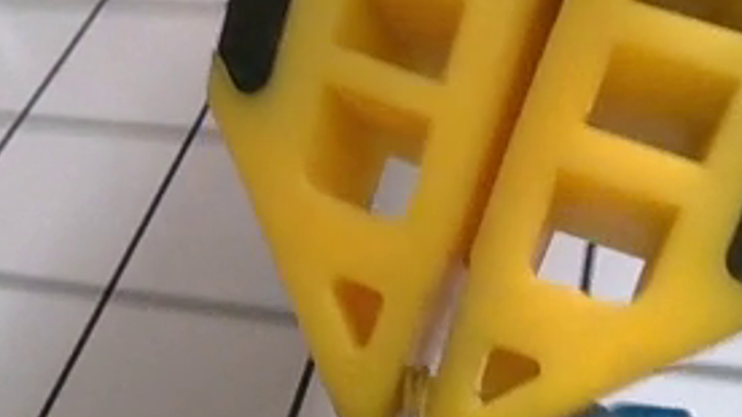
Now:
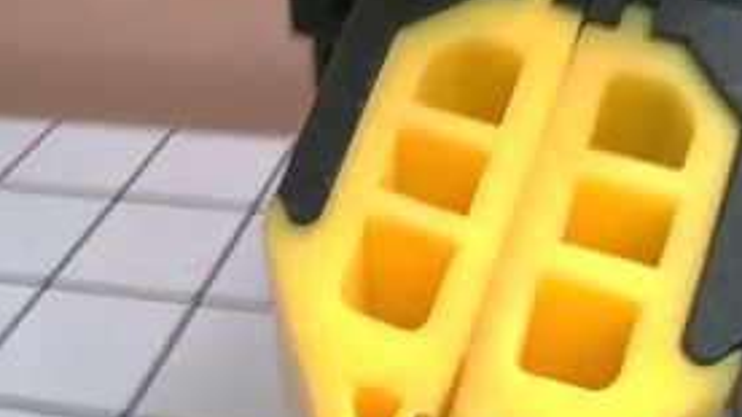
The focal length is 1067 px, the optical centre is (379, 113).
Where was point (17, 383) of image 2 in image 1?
[81, 105]
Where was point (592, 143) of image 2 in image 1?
moved
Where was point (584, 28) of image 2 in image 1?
moved
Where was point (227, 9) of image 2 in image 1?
out of view
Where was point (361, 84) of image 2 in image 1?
moved
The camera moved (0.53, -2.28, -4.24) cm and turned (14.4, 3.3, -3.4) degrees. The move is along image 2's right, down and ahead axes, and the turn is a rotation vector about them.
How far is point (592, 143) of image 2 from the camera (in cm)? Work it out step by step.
In image 1: it moved, so can't triangulate
Depth by eye ≈ 11.6 cm
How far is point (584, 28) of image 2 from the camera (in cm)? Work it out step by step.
In image 1: it moved, so can't triangulate
Depth by eye ≈ 12.0 cm
